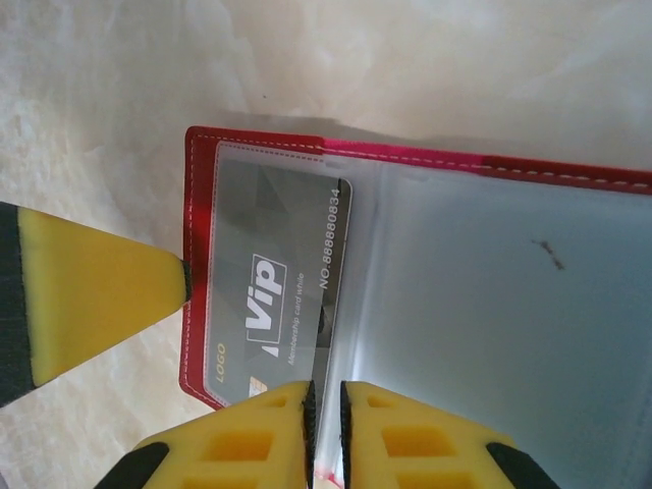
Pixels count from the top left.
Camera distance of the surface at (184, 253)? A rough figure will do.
about 0.15 metres

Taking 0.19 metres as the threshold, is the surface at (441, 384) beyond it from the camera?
nope

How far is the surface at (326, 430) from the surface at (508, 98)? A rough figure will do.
about 0.10 metres

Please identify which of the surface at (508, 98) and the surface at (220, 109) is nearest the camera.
the surface at (508, 98)

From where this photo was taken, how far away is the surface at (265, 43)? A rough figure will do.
about 0.13 metres

